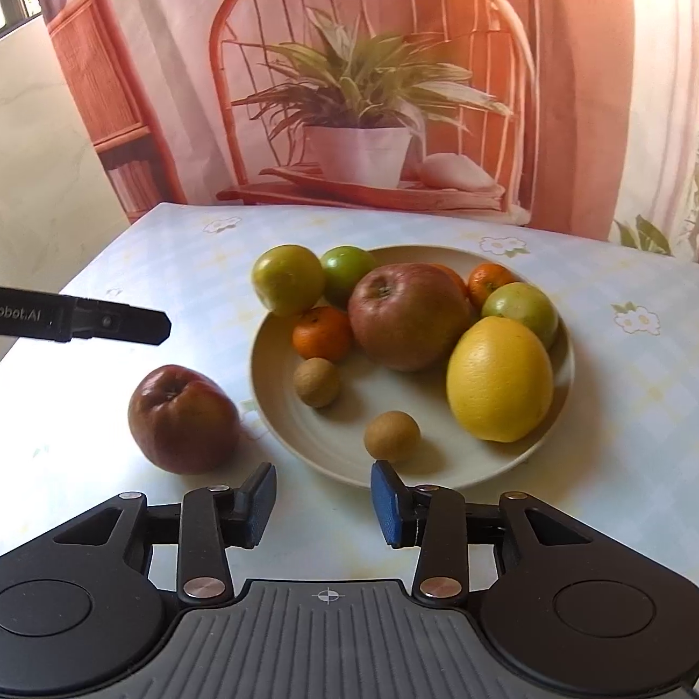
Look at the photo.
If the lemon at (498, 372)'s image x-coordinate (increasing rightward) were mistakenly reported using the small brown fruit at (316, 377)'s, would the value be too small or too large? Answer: too small
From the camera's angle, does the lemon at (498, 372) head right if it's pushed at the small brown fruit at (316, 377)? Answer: no
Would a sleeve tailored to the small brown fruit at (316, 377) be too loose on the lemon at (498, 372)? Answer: no
